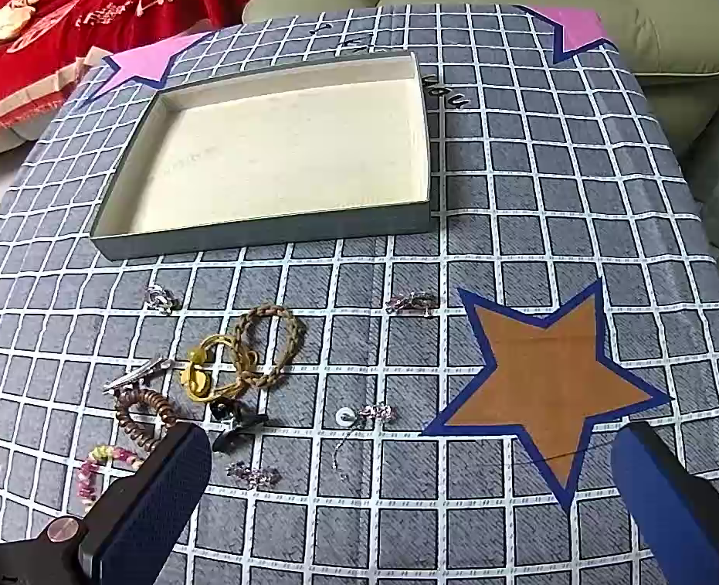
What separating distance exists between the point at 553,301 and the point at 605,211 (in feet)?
0.340

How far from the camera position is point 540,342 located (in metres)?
0.297

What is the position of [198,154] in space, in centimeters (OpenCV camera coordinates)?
(-16.2, -13.5, 44.0)

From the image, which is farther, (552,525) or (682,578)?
(552,525)

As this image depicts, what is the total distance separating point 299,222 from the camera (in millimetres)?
344

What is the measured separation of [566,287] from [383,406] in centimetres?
15.3

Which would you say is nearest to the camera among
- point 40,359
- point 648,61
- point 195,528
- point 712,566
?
point 712,566

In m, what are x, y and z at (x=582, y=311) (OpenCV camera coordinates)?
(0.154, 0.014, 0.303)

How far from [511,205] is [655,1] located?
0.714 meters

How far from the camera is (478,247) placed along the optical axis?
341mm

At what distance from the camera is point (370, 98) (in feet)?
1.464

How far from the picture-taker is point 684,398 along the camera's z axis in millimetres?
257

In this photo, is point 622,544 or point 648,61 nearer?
point 622,544

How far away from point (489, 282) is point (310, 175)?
179 millimetres

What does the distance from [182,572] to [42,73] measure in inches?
54.22

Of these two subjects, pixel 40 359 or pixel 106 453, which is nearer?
pixel 106 453

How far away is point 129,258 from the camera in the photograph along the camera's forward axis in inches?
15.22

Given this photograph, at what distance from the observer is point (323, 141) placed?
1.374 ft

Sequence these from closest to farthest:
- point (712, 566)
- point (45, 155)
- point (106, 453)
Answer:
point (712, 566) → point (106, 453) → point (45, 155)

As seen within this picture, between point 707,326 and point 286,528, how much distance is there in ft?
1.051

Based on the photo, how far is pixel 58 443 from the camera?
31.0cm

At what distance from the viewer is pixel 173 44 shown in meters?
0.601

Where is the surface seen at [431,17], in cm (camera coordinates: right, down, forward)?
(8.3, -35.0, 52.8)
